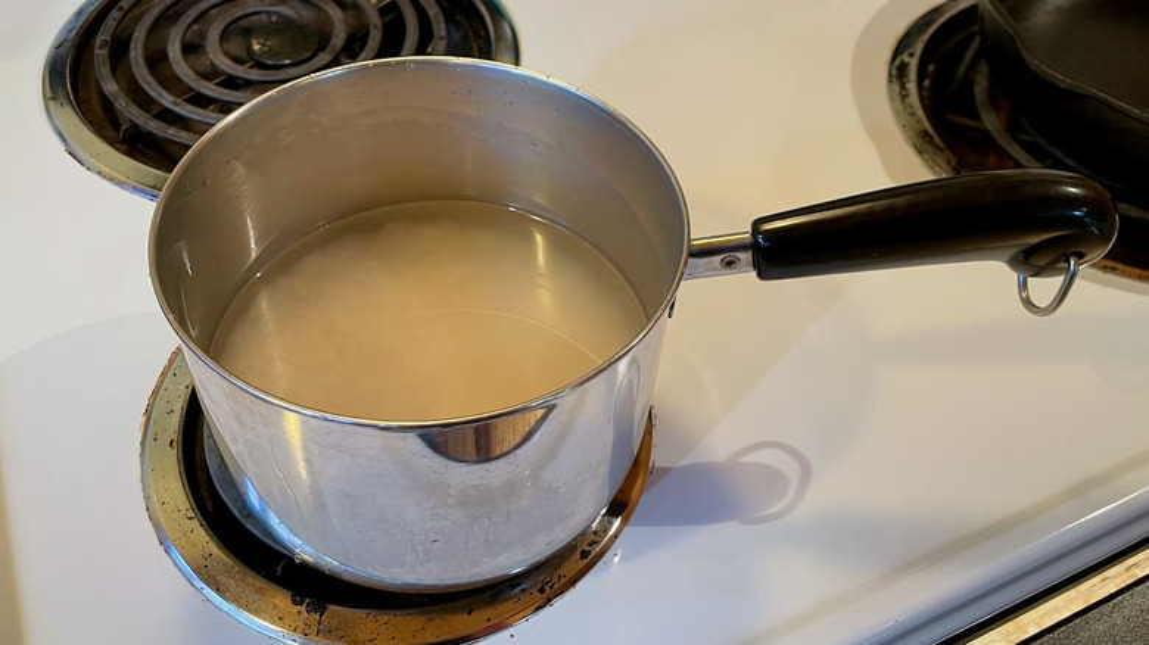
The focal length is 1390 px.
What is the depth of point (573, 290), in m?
0.53
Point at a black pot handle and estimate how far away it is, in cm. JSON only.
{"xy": [928, 228], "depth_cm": 42.1}
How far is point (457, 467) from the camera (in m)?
0.38
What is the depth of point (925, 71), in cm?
60.9
